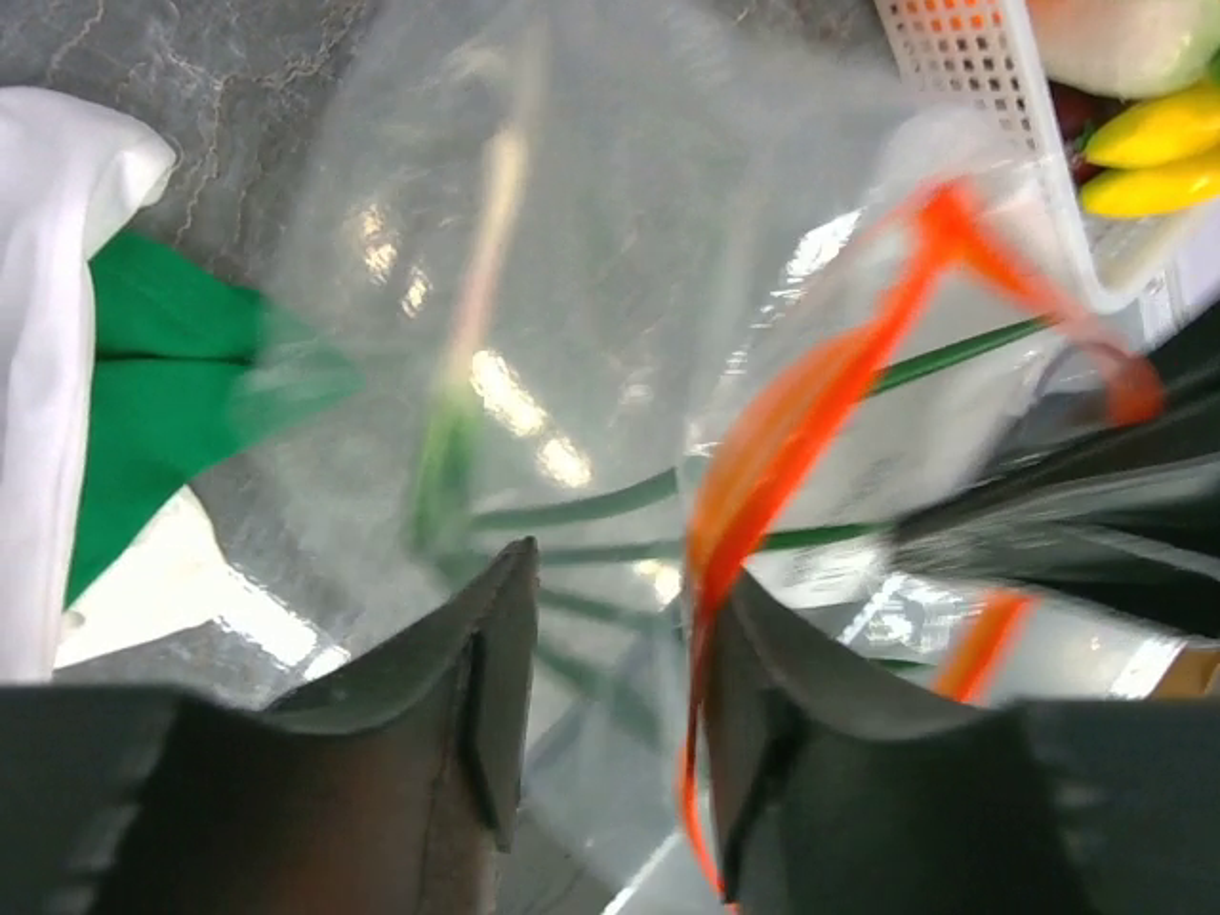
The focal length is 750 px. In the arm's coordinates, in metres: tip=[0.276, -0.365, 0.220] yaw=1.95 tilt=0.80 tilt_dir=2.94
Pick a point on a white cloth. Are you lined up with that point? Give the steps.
White cloth: at (82, 162)
Going straight down, the gripper lands at: (384, 405)
Gap right in the picture ~ -0.091 m
Gap up in the picture ~ 0.086 m
Picture right, in the arm's axes = (cos(yaw), sin(yaw)) = (cos(1.95), sin(1.95)) = (-0.370, 0.929)
Picture up, in the arm's axes = (-sin(yaw), cos(yaw)) = (-0.929, -0.370)
Move = gap right * picture right + gap up * picture up = -0.091 * (-0.370, 0.929) + 0.086 * (-0.929, -0.370) = (-0.046, -0.116) m
New position = tip + move = (0.276, -0.365) + (-0.046, -0.116) = (0.230, -0.481) m
Distance to move = sqrt((-0.046)**2 + (-0.116)**2) = 0.125 m
Lined up (within 0.02 m)? 0.125 >= 0.02, so no
